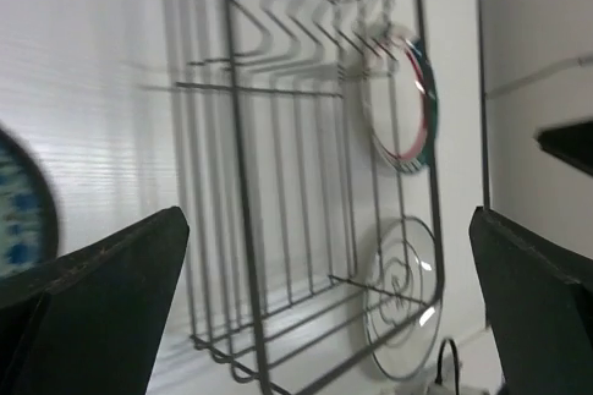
- the rack at x=307, y=146 L/R: Left
